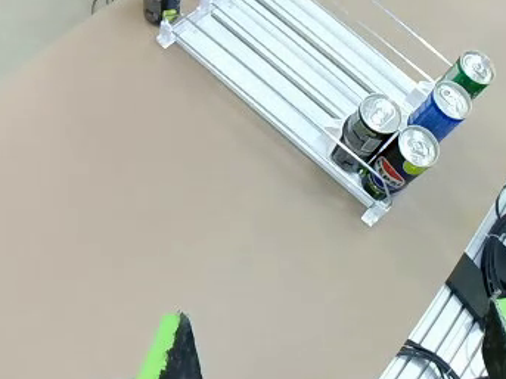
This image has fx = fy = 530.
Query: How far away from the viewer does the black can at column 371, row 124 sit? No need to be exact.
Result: The camera is 23 inches from the black can at column 371, row 124.
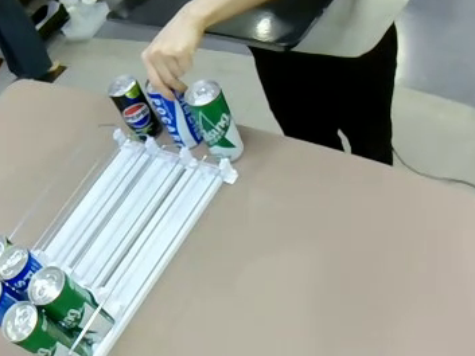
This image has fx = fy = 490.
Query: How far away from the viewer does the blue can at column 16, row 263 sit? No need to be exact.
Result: The camera is 24 inches from the blue can at column 16, row 263.
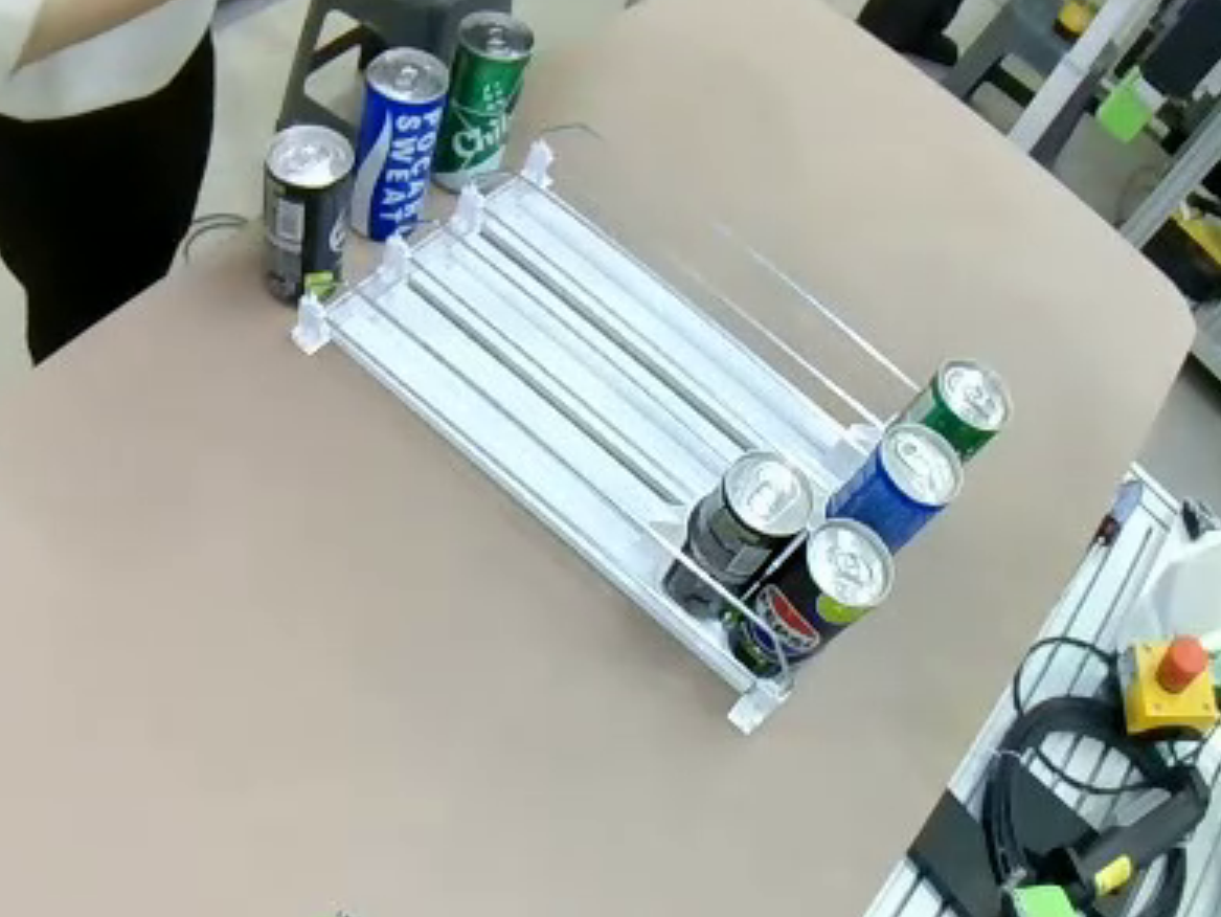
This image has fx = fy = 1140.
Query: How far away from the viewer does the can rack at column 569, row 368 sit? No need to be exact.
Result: The camera is 29 inches from the can rack at column 569, row 368.
